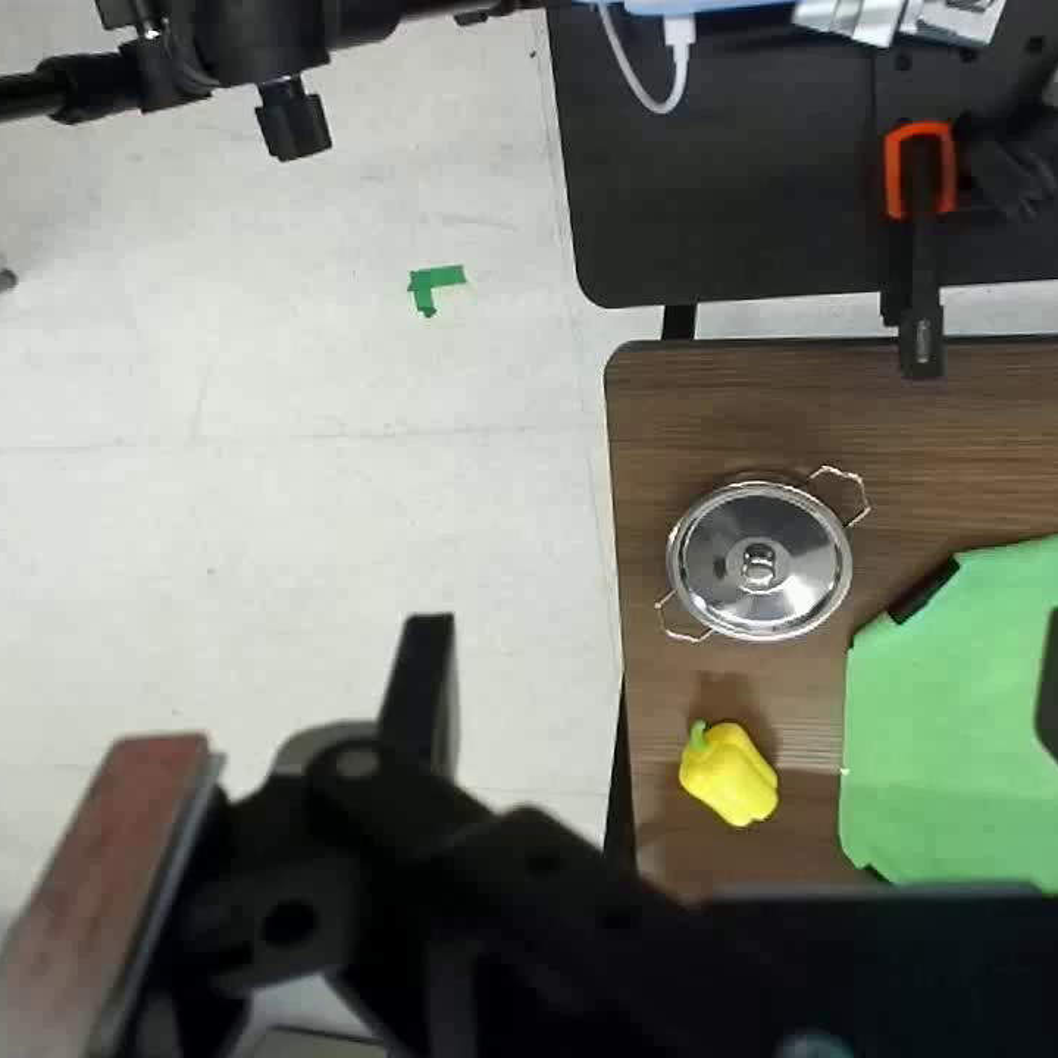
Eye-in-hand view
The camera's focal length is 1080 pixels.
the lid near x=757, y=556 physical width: 0.104 m
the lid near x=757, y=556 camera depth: 0.613 m
